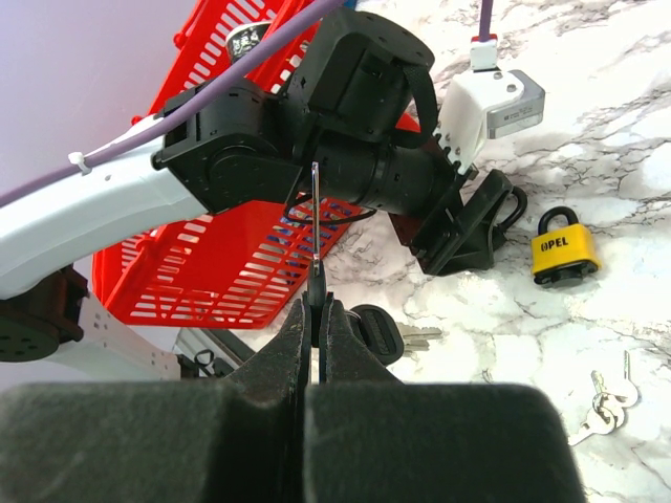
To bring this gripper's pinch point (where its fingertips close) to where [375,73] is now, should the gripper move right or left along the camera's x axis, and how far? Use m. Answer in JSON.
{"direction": "right", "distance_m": 0.028}

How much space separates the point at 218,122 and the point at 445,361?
1.004 ft

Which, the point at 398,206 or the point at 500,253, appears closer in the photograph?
the point at 398,206

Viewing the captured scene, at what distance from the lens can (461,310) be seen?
41.1 centimetres

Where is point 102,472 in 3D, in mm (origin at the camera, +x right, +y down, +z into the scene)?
(-17, 16, 30)

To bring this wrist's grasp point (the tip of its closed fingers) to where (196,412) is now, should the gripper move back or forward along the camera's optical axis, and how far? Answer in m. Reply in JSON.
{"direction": "back", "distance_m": 0.116}

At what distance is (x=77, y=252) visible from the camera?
291mm

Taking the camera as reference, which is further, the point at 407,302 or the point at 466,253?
the point at 407,302

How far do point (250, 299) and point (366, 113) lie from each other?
0.384 meters

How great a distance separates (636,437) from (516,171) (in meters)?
0.249

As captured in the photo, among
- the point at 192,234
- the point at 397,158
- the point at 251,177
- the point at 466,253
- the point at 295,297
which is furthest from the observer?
the point at 295,297

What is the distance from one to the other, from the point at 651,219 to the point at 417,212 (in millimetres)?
180

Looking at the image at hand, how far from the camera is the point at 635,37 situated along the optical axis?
364 mm

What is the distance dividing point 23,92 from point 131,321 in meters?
0.429

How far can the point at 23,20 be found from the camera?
618 mm

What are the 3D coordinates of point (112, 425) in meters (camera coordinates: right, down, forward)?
(-0.018, 0.013, 0.032)

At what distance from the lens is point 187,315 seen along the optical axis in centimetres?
54.6

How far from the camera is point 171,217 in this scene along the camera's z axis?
281 mm

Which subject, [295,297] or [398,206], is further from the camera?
[295,297]

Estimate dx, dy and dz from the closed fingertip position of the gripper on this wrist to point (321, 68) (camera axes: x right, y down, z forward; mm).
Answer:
(-4, -125, 84)

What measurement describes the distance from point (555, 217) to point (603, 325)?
0.338ft

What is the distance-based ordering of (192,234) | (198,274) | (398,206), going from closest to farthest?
(398,206)
(192,234)
(198,274)

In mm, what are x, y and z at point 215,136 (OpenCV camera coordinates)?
(-70, -67, 234)

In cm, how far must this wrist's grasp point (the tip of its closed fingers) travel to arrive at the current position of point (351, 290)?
38.8

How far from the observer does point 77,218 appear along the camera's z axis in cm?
26.6

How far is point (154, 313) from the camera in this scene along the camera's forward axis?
520mm

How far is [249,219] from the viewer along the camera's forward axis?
0.478 m
